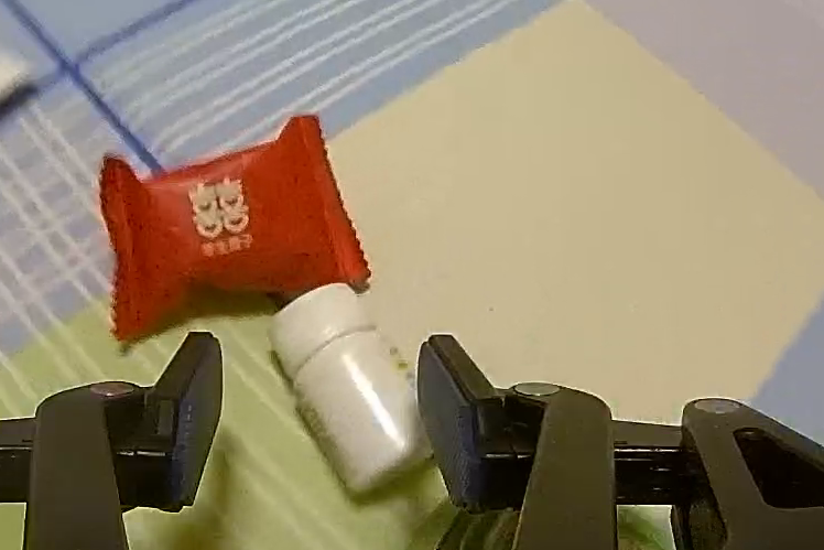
### After mirroring the image top-to-bottom, is the red sachet @ (227, 233) on the right or left side?
left

### If each object's y is its pixel distance from the top edge of the image, which is nearer zero, the white bottle @ (348, 387) or the red sachet @ (227, 233)?
the red sachet

